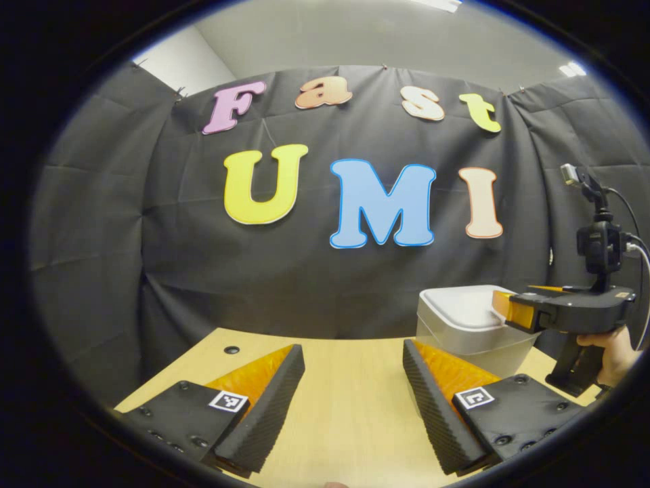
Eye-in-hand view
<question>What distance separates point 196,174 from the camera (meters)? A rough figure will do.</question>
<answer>0.70 meters.</answer>
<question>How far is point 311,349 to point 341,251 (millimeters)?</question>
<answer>391 millimeters.</answer>
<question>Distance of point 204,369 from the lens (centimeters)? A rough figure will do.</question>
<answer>47 centimeters.</answer>
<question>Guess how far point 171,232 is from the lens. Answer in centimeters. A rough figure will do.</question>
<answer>73 centimeters.</answer>
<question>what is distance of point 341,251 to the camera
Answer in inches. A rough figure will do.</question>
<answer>27 inches.</answer>
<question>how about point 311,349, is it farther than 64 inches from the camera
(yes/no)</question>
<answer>No.</answer>
